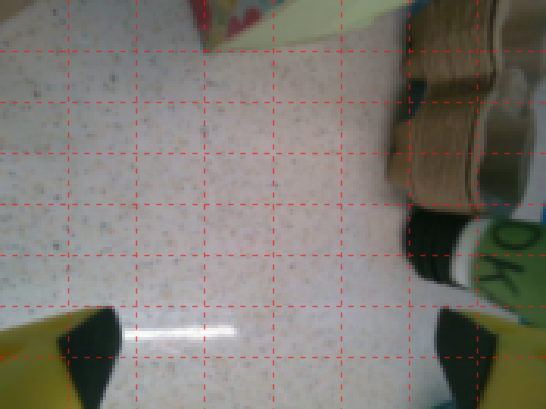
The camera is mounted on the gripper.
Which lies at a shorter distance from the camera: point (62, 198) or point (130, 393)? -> point (62, 198)
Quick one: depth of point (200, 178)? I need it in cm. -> about 24 cm
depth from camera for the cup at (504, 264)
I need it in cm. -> about 26 cm
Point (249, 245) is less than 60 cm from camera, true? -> yes
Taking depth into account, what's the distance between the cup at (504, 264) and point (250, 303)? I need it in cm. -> about 20 cm
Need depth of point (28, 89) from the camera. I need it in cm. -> about 18 cm
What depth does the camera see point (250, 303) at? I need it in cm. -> about 27 cm
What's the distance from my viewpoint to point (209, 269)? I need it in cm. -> about 25 cm
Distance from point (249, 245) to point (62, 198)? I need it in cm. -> about 13 cm
